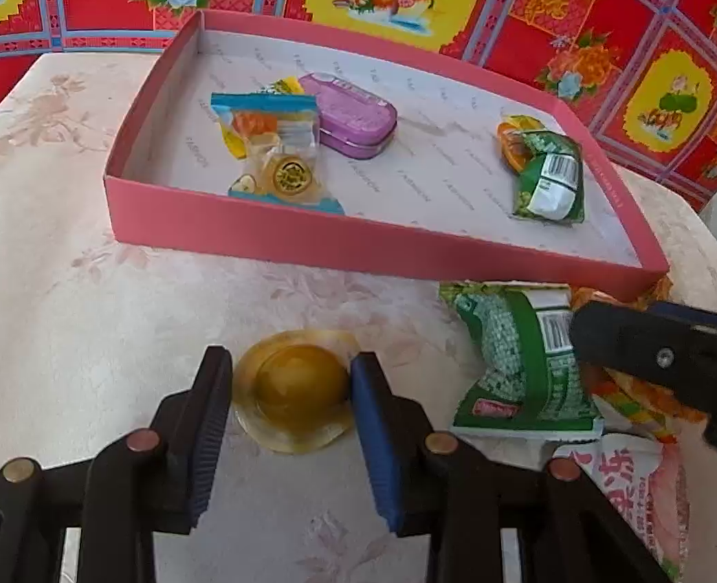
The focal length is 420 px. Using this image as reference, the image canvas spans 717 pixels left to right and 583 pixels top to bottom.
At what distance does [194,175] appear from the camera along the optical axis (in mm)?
163

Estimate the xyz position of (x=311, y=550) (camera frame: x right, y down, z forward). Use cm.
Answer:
(-1.0, 7.3, 10.2)

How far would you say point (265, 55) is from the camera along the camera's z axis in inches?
9.03

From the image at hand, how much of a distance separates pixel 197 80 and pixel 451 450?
0.223 metres

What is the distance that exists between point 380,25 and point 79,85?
7.48 inches

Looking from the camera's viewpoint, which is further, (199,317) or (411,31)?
(411,31)

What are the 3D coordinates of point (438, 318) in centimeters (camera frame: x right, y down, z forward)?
(3.1, 1.1, 16.2)

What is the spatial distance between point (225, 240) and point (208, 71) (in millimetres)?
139

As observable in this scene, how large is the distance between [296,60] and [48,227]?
0.601ft

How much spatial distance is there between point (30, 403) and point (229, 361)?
65 mm

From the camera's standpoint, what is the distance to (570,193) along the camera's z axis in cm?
20.2

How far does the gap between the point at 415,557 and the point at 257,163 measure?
14.6 centimetres

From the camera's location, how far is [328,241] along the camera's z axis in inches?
5.68

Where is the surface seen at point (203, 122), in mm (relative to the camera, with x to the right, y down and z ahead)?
(-74, -83, 184)

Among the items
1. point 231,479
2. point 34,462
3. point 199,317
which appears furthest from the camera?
point 199,317

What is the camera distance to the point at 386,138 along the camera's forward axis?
0.671ft

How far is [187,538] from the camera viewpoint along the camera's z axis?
9.3cm

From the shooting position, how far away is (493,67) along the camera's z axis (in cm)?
26.4

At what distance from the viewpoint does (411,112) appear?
247 mm

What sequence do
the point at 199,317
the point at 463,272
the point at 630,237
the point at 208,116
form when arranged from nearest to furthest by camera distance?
the point at 199,317, the point at 463,272, the point at 208,116, the point at 630,237

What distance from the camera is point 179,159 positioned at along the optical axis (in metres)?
0.166

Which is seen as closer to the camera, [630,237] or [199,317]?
[199,317]

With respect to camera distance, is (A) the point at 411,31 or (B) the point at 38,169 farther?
(A) the point at 411,31
